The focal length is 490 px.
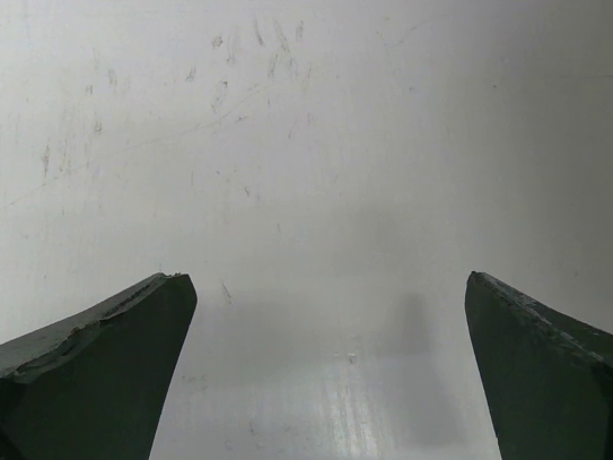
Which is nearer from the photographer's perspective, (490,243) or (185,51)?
(490,243)

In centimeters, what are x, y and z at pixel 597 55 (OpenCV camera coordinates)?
(13.8, -8.2, 22.3)

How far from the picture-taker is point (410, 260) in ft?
0.63

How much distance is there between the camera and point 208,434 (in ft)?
0.57

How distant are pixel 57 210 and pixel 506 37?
0.699 feet

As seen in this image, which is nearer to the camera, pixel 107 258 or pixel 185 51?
pixel 107 258

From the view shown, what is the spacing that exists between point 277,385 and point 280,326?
0.070 feet

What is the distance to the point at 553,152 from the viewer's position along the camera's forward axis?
20.7cm

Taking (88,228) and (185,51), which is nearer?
(88,228)

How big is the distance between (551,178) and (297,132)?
0.361 feet

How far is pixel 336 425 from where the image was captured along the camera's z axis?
0.572ft

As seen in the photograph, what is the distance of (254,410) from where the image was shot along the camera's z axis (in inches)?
6.92

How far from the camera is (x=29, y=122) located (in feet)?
0.69

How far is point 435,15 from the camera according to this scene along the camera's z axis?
0.23 metres

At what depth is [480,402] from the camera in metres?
0.18

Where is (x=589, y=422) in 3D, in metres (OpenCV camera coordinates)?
(0.045, 0.030, 0.075)

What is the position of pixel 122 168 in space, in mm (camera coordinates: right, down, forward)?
(-75, -25, 205)

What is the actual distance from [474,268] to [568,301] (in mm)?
38

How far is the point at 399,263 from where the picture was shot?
19.2cm

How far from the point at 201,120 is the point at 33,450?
15.6 centimetres

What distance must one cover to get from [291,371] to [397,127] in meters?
0.11
